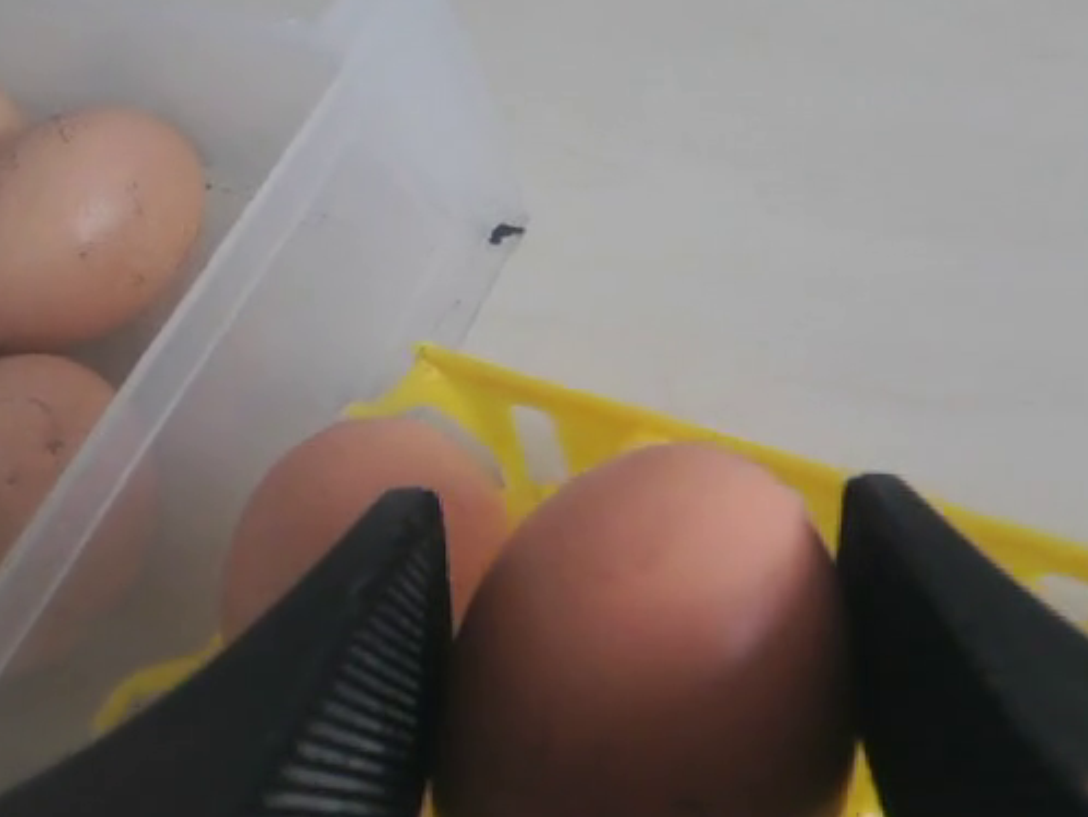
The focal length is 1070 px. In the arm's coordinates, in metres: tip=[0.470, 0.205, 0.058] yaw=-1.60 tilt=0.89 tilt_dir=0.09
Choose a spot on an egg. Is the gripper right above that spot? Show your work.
Egg: at (652, 676)
Going straight down, the gripper lands at: (639, 566)
Offset right in the image: about 0.004 m
Offset up in the image: about -0.015 m
Image right, in the arm's axes = (cos(yaw), sin(yaw)) = (cos(-1.60), sin(-1.60)) = (-0.029, -1.000)
Image up, in the arm's axes = (-sin(yaw), cos(yaw)) = (1.000, -0.029)
Move = offset right * image right + offset up * image up = 0.004 * (-0.029, -1.000) + (-0.015) * (1.000, -0.029) = (-0.015, -0.004) m
Target = tip + move = (0.470, 0.205) + (-0.015, -0.004) = (0.455, 0.201) m
Length of the move = sqrt((-0.015)^2 + (-0.004)^2) = 0.016 m
Lined up (within 0.02 m)? 0.016 < 0.02, so yes
